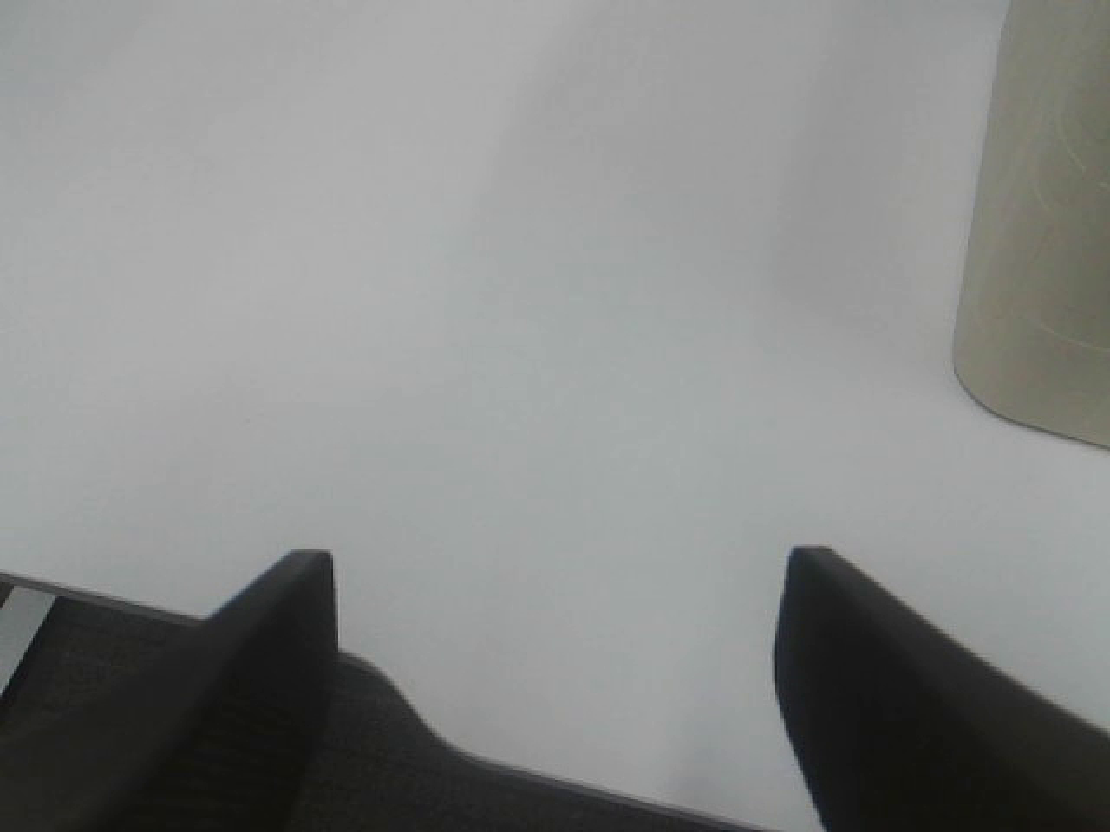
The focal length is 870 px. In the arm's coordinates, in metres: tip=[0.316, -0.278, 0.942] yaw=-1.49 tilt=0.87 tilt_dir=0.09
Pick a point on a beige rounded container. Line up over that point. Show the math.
Beige rounded container: pixel (1050, 227)
Where the gripper would land: (547, 766)
Gap right in the picture ≈ 0.167 m
Gap up in the picture ≈ 0.156 m
Picture right, in the arm's axes = (cos(yaw), sin(yaw)) = (cos(-1.49), sin(-1.49)) = (0.081, -0.997)
Picture up, in the arm's axes = (-sin(yaw), cos(yaw)) = (0.997, 0.081)
Move = gap right * picture right + gap up * picture up = 0.167 * (0.081, -0.997) + 0.156 * (0.997, 0.081) = (0.169, -0.154) m
Target = tip + move = (0.316, -0.278) + (0.169, -0.154) = (0.485, -0.432) m
Length of the move = sqrt(0.169^2 + (-0.154)^2) = 0.229 m
Lined up to begin with (within 0.02 m)? 0.229 >= 0.02, so no
